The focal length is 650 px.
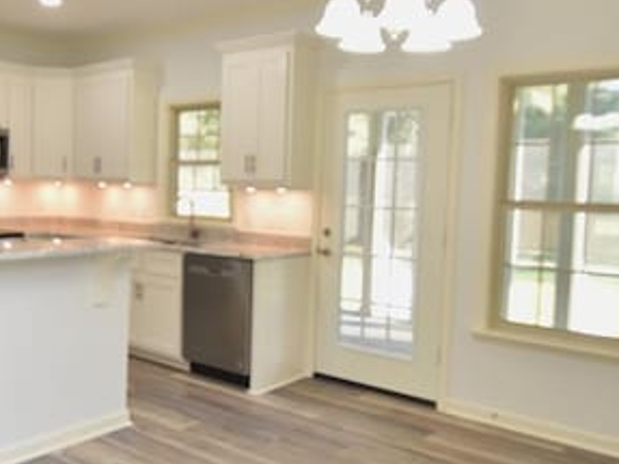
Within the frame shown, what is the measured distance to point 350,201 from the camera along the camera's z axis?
4.71 metres

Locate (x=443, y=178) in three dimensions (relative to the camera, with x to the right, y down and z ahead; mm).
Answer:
(814, -350, 4308)

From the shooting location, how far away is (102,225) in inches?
239

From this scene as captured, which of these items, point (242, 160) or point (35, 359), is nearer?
point (35, 359)

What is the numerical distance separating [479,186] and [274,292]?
1.51m

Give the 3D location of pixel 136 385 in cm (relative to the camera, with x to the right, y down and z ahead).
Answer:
(-120, 105, 442)

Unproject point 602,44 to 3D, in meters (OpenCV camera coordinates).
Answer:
(1.55, -1.02, 3.78)

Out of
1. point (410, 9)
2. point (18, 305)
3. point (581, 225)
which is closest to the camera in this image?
point (410, 9)

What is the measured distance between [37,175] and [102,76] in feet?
3.59

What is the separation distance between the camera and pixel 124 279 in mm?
3554

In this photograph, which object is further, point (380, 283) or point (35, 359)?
point (380, 283)

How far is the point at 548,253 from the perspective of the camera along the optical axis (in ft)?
13.5

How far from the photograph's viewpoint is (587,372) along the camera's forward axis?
3951 mm

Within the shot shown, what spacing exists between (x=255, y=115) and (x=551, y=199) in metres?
1.96

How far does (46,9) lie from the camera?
4893 mm

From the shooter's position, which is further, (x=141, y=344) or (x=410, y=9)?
(x=141, y=344)

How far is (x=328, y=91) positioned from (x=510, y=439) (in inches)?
97.2

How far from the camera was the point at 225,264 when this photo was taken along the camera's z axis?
14.8 feet

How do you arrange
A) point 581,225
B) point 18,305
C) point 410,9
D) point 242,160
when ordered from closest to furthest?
1. point 410,9
2. point 18,305
3. point 581,225
4. point 242,160

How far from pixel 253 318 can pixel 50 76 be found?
3049 mm

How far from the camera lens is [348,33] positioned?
7.84 feet

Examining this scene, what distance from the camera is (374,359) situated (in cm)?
465

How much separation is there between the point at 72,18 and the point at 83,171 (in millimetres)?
1357
